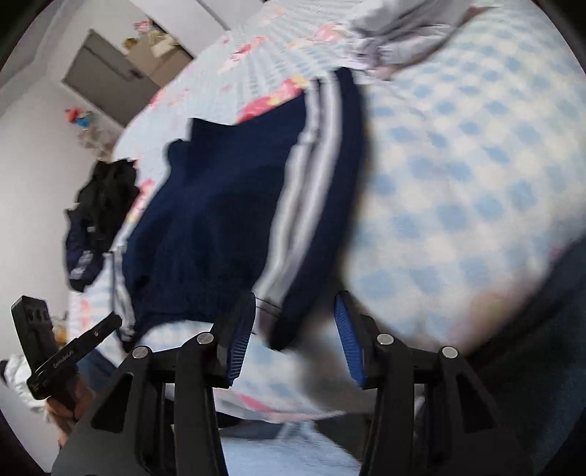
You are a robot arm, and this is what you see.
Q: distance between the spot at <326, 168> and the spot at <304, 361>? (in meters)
0.129
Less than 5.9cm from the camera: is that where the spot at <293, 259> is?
No.
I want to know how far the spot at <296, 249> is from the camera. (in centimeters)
14.5
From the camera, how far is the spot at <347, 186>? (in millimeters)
145
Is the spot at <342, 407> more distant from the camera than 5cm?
Yes.
